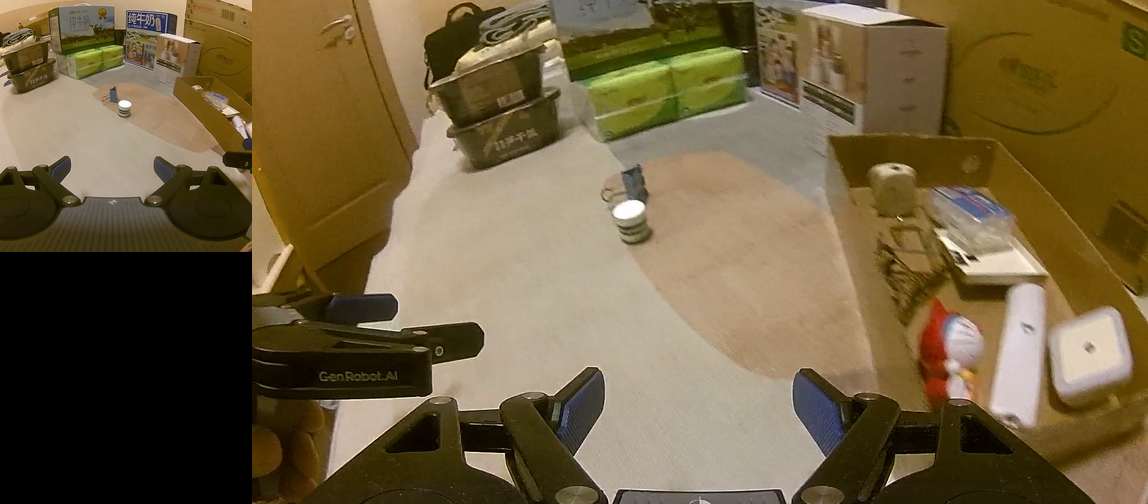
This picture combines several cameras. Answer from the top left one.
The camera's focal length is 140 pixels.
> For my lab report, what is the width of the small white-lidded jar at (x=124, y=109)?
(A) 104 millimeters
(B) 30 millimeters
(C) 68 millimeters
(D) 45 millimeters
B
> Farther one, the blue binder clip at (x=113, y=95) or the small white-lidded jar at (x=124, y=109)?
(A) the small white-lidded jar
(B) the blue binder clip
B
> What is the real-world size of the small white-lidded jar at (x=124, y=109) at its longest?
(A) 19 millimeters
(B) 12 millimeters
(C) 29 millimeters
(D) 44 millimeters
D
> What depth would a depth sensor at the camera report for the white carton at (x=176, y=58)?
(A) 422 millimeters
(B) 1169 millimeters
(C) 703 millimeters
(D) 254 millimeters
A
